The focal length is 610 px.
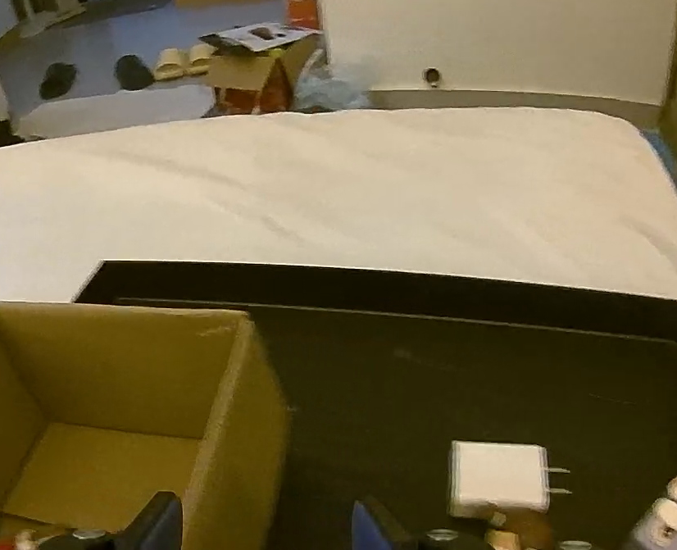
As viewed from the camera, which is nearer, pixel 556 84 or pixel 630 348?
pixel 630 348

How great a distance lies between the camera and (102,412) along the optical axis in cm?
31.9

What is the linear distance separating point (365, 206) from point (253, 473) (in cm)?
28.7

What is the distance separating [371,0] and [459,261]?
3.874ft

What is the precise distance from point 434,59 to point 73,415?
4.572ft

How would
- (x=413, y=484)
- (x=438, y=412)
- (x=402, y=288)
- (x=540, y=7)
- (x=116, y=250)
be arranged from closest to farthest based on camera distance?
(x=413, y=484) < (x=438, y=412) < (x=402, y=288) < (x=116, y=250) < (x=540, y=7)

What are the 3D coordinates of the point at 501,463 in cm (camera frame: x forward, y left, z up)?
(28.8, -8.3, -9.1)

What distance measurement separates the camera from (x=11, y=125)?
1766 millimetres

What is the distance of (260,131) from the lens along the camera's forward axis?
1.990 feet

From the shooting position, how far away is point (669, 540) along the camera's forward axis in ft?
0.750

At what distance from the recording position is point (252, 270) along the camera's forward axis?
1.322 feet

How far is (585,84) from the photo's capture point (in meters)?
1.489

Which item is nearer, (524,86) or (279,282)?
(279,282)

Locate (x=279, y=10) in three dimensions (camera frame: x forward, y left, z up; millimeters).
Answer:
(2269, 204, 1056)

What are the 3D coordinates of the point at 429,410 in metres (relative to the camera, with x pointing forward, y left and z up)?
(0.338, -0.052, -0.075)

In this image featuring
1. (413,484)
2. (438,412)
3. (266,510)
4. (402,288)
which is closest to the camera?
(266,510)

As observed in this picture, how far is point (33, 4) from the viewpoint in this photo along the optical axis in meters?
2.750

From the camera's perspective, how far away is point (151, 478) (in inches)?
11.82

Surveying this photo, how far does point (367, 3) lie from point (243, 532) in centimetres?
141.9

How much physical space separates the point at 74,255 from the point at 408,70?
122.8 cm

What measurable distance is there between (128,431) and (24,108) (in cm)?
193.5

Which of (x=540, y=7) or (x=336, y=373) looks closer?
(x=336, y=373)

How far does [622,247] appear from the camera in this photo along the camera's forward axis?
42.9cm
